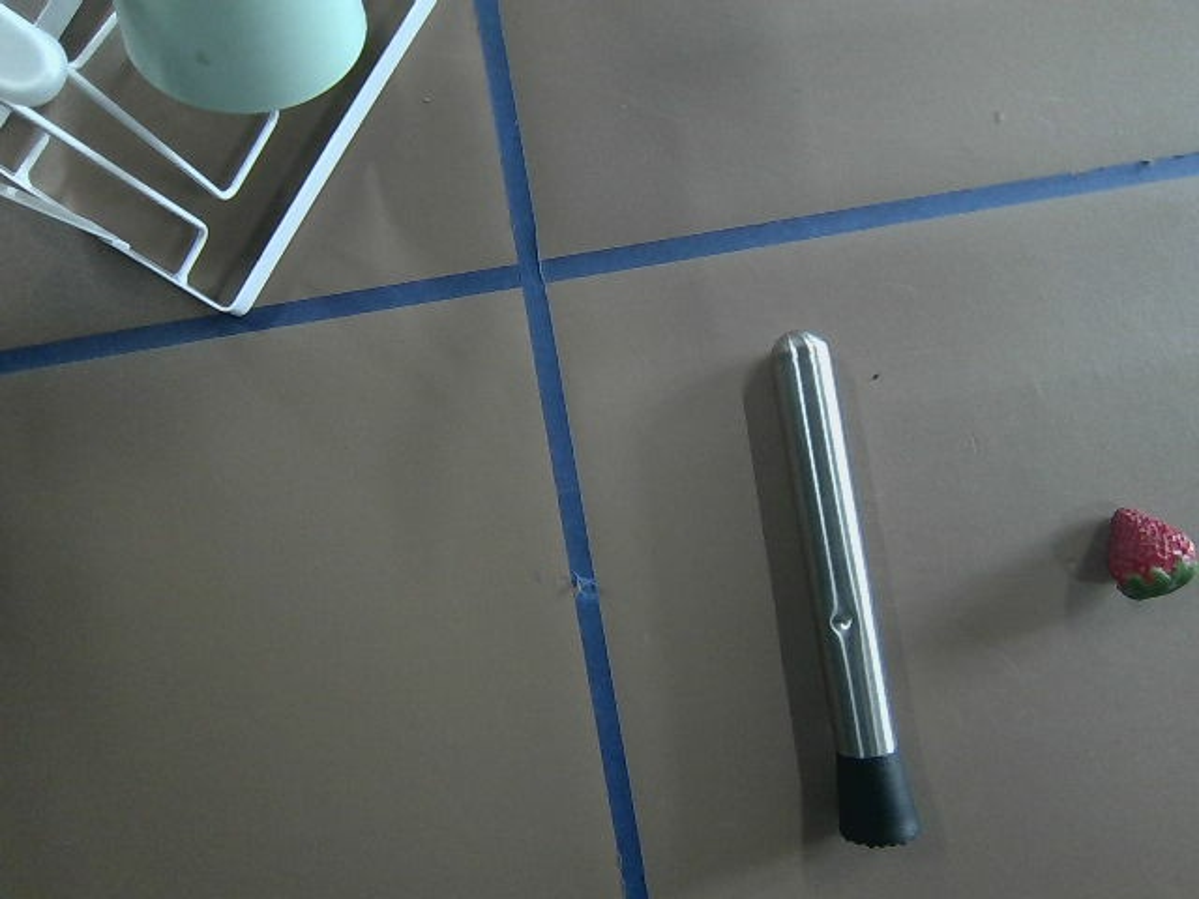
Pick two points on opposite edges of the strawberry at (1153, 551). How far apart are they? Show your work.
Physical span ≈ 3.2 cm
Edges: (1153, 517), (1153, 596)
Span in pixels = 596 - 517 = 79 px
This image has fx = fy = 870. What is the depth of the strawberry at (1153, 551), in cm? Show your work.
Distance from the camera = focal length × physical span / span in pixels = 870 × 3.2 / 79 = 35.2 cm
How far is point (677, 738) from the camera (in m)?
0.367
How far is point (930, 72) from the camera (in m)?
0.367
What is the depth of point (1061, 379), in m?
0.368
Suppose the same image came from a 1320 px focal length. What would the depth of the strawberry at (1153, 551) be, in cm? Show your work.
Distance from the camera = focal length × physical span / span in pixels = 1320 × 3.2 / 79 = 53.5 cm
